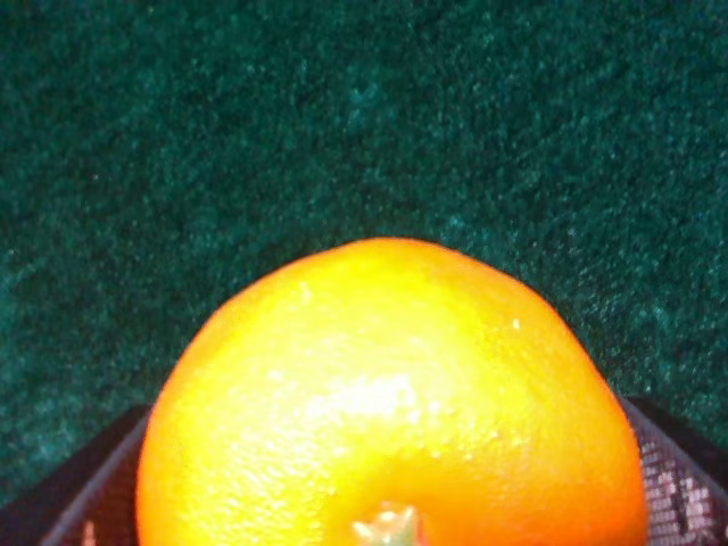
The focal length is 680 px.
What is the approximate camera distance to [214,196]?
13.9cm

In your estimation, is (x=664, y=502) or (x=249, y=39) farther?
(x=249, y=39)

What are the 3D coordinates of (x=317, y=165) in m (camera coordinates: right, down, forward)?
(-0.009, -0.022, 0.138)

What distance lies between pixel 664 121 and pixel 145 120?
0.336 feet

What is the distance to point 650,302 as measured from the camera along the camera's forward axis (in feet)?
0.438

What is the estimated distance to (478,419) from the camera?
0.079 metres

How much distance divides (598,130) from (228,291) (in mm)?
80

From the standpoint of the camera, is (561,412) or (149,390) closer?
(561,412)

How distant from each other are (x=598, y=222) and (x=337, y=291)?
0.222 ft

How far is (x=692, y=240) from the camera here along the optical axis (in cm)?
13.3

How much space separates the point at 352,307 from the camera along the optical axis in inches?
3.40

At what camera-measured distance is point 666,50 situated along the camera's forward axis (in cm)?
13.2

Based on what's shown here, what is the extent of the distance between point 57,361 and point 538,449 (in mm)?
104

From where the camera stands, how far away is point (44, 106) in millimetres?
142

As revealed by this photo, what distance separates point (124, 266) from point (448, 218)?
0.067 metres

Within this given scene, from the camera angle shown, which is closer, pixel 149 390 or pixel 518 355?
pixel 518 355

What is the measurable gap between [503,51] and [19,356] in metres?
0.116

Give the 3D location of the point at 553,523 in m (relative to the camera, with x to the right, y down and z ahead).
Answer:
(0.022, 0.028, 0.078)

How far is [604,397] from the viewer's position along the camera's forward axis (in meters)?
0.091

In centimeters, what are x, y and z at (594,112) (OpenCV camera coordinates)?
(4.5, -3.2, 13.3)

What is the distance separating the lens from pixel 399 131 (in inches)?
5.36
